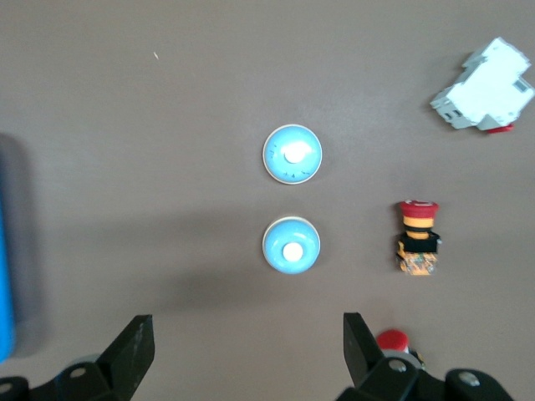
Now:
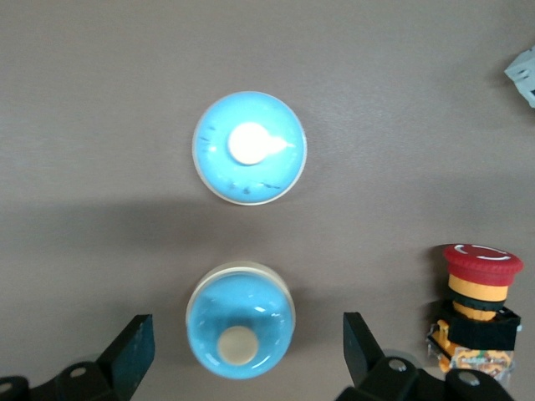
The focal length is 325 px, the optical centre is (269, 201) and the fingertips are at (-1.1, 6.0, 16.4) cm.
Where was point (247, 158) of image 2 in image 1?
[293, 159]
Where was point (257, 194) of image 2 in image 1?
[298, 177]
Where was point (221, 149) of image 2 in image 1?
[280, 155]
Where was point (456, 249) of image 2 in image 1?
[406, 202]
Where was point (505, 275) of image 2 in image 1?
[430, 213]
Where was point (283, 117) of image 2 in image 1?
[309, 136]
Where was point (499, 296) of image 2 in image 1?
[428, 225]
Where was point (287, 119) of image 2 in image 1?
[311, 137]
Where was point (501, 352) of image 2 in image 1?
[430, 254]
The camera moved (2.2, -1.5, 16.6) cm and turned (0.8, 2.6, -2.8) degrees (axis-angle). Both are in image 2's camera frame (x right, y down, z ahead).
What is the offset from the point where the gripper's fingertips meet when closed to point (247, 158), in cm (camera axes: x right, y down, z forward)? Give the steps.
Same point in image 1: (293, 159)
Lens distortion: small
Corrected for the turn = (293, 159) rotated by (-0.8, -2.6, 2.8) degrees = (280, 165)
Shift in x = 280 - 247 = 33 px
Pixels from centre = 280 - 269 = 11 px
Depth = (focal length · move right - pixels from centre · move ahead) / shift = (325 · 2.2 - 11 · 16.6) / 33 = (715 - 182.6) / 33 = 532.4 / 33 = 16.1 cm
Right of the camera = (x - centre x) · depth / focal length = (247 - 269) · 16.1 / 325 = -1.1 cm
Down from the camera = (y - centre y) · depth / focal length = (158 - 201) · 16.1 / 325 = -2.1 cm
Offset = (right, down, depth) - fingertips = (-1.1, -2.1, 16.1) - (-1.1, 6.0, 16.4) = (0.0, -8.1, -0.3) cm
Between the fingers? no
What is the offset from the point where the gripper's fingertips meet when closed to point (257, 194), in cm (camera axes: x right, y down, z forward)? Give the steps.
Same point in image 1: (298, 177)
Lens distortion: small
Corrected for the turn = (298, 177) rotated by (-0.8, -2.6, 2.8) degrees = (284, 183)
Shift in x = 284 - 257 = 27 px
Pixels from centre = 284 - 269 = 15 px
Depth = (focal length · move right - pixels from centre · move ahead) / shift = (325 · 2.2 - 15 · 16.6) / 27 = (715 - 249) / 27 = 466 / 27 = 17.3 cm
Right of the camera = (x - centre x) · depth / focal length = (257 - 269) · 17.3 / 325 = -0.6 cm
Down from the camera = (y - centre y) · depth / focal length = (194 - 201) · 17.3 / 325 = -0.4 cm
Offset = (right, down, depth) - fingertips = (-0.6, -0.4, 17.3) - (-1.1, 6.0, 16.4) = (0.5, -6.4, 0.9) cm
Between the fingers? no
